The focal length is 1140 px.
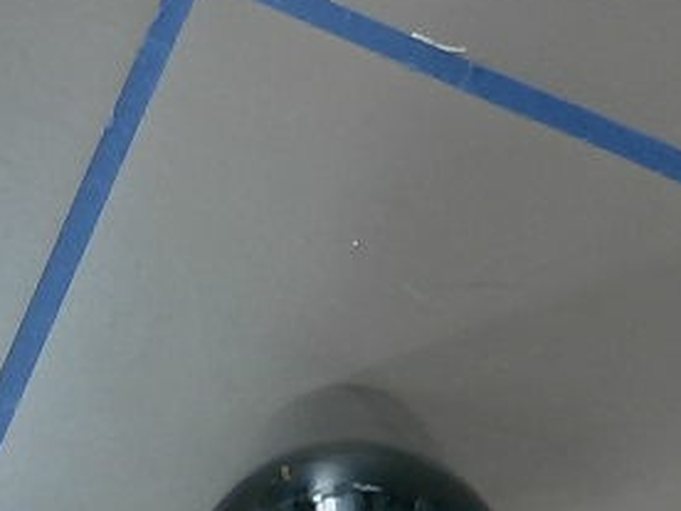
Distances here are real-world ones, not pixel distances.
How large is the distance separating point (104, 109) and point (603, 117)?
165mm

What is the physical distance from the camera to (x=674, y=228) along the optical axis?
0.380m

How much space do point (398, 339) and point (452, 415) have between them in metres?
0.031

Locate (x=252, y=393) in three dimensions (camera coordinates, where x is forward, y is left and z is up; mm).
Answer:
(380, 29, -46)

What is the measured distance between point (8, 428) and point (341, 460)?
0.607ft

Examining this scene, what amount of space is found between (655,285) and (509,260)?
49 mm

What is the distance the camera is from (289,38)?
38.1 centimetres

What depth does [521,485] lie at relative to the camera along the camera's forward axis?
14.94 inches

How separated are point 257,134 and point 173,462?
11.3cm

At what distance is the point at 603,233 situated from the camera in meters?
0.380

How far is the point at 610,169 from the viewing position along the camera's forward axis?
1.248 feet

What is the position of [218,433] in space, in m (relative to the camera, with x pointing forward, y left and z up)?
(0.380, 0.041, -0.060)

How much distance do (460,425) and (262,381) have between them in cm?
6.8

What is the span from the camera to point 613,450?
37.9 centimetres

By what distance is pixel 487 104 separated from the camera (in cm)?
38.1

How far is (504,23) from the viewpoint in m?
0.381

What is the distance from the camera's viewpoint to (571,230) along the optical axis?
38.0cm

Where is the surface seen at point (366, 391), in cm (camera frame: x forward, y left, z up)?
(38.0, -0.9, -4.5)
